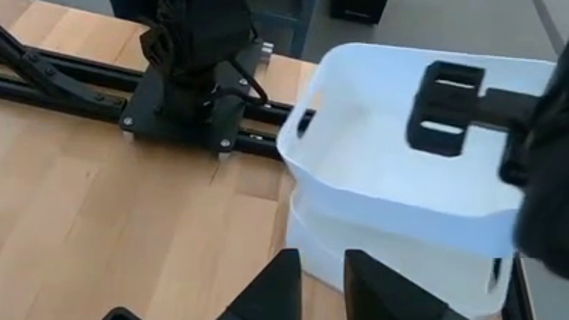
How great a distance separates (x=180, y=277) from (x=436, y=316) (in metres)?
0.369

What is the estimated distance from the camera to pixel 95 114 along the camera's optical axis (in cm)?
51.3

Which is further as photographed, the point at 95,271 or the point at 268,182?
the point at 268,182

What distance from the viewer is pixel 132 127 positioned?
1.552 ft

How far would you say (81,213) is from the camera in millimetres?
436

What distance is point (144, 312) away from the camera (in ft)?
1.246

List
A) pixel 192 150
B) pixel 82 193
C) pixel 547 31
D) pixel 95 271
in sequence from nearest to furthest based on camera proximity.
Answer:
1. pixel 95 271
2. pixel 82 193
3. pixel 192 150
4. pixel 547 31

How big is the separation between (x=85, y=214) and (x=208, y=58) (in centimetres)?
19.3

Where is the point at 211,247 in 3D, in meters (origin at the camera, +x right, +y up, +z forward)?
(-0.071, -0.085, 0.434)

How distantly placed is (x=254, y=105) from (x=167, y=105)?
10.1cm

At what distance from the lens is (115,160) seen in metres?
0.486

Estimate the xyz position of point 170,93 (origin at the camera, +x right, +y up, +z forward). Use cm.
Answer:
(-12.0, 6.9, 48.4)

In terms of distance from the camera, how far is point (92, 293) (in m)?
0.384

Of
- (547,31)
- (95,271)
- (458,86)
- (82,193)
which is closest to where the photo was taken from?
(458,86)

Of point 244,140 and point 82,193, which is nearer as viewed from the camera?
point 82,193

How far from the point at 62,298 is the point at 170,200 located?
13.5cm

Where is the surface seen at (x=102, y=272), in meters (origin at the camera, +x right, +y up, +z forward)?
(-0.163, -0.101, 0.398)

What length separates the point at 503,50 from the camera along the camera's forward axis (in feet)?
7.402

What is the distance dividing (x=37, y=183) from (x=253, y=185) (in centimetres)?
21.7

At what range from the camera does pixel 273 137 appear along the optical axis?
0.527m

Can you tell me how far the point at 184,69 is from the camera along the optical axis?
465mm

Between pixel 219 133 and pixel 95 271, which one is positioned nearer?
pixel 95 271

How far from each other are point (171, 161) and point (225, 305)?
0.177 m
